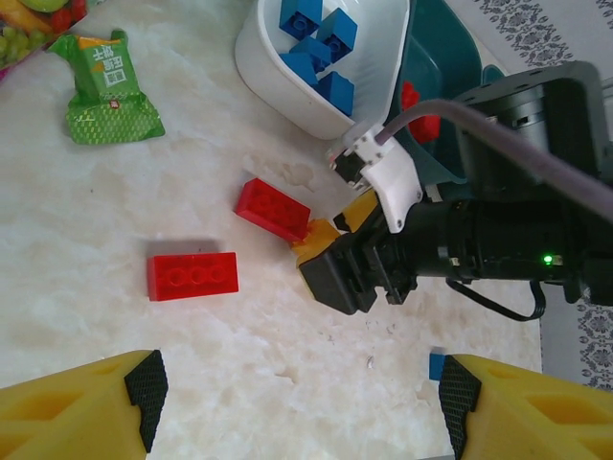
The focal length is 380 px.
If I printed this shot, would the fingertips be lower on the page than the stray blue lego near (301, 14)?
Yes.

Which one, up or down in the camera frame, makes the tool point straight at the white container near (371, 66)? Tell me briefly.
Up, in the image.

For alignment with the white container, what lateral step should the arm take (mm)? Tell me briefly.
Roughly 78 millimetres right for the white container.

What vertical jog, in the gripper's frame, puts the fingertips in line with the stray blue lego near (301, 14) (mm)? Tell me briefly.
Estimate: 104 millimetres up.

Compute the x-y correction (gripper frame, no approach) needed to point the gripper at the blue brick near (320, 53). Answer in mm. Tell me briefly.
It's 17 millimetres right and 69 millimetres up.

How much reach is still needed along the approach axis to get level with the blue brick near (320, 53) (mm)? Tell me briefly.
Looks like 352 millimetres.

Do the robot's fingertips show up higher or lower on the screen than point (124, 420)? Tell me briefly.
In the picture, the robot's fingertips appear higher than point (124, 420).

